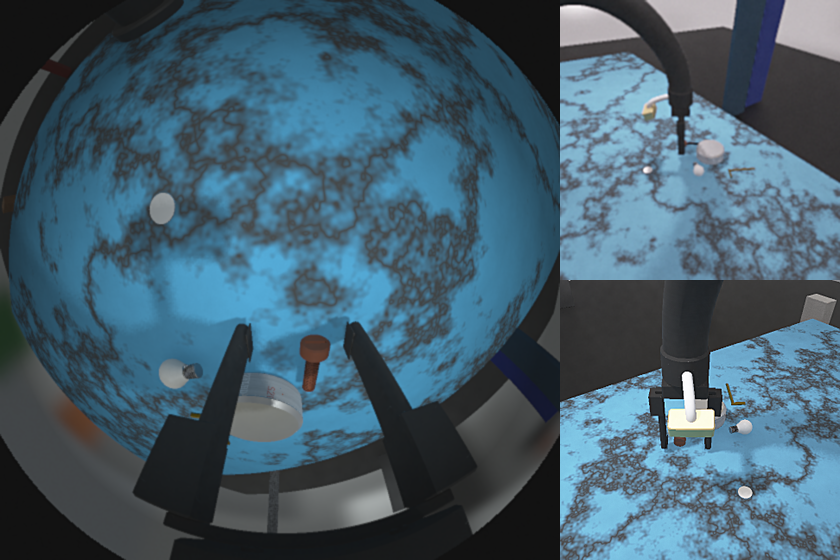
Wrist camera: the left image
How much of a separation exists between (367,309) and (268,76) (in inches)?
7.53

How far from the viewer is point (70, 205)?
114mm

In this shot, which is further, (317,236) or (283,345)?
(283,345)

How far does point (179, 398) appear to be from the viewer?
7.38 inches

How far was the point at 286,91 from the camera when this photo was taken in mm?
92

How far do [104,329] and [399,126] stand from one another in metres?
0.341

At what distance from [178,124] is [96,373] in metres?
0.352

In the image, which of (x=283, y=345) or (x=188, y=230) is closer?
(x=188, y=230)

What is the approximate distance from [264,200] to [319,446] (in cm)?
32.5

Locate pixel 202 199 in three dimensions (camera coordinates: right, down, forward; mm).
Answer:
(-52, -54, 119)

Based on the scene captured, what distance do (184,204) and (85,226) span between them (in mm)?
124

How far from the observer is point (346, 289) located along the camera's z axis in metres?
0.138

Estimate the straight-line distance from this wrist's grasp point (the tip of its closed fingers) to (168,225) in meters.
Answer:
0.124

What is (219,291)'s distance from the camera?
14.0 centimetres

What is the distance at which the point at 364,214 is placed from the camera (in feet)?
0.394

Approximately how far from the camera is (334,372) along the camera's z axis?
0.164 m

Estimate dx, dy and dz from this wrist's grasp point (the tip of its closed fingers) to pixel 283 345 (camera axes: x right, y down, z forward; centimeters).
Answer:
(-1.1, 1.3, 1.7)

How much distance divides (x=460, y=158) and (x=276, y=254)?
184mm

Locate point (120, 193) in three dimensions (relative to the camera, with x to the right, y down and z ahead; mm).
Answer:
(-131, -71, 115)

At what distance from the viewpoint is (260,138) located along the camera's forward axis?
10.5 centimetres

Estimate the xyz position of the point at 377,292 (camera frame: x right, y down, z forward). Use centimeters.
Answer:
(7.4, 0.9, 13.8)

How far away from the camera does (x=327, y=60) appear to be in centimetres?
7.9
